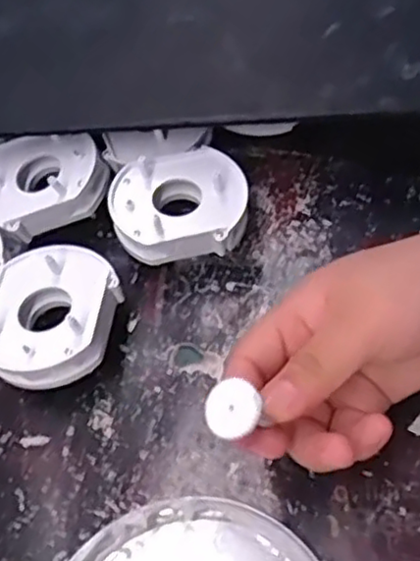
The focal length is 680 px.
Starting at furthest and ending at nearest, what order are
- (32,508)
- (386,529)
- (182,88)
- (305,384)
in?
1. (182,88)
2. (32,508)
3. (386,529)
4. (305,384)

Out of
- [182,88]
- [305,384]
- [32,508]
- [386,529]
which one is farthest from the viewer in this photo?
[182,88]

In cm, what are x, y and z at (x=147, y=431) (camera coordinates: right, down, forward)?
(-2.9, 7.2, 33.4)

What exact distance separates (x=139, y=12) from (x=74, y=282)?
0.562ft

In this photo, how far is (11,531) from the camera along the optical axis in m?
0.321

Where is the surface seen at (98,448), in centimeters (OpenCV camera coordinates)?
(-5.2, 8.0, 33.4)

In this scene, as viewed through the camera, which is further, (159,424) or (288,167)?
(288,167)

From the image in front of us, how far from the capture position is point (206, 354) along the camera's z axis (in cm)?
34.6

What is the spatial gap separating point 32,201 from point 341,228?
0.545 ft

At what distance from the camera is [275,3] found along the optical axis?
395 mm

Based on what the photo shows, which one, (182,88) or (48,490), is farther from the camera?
(182,88)

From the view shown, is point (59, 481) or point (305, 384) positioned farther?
point (59, 481)

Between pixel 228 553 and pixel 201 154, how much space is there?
201 millimetres

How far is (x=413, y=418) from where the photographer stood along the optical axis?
0.312 meters

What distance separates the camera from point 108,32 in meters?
0.401

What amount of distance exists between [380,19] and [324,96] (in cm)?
7.5

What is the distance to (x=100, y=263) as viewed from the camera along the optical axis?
348mm

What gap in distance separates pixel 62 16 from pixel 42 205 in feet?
0.423

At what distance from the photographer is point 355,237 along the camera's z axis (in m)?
0.362

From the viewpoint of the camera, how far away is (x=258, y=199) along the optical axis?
390 mm

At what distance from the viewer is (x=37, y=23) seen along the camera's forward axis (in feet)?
1.369

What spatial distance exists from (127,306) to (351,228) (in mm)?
128

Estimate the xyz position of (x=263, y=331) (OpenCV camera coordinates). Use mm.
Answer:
(21, 20, 266)
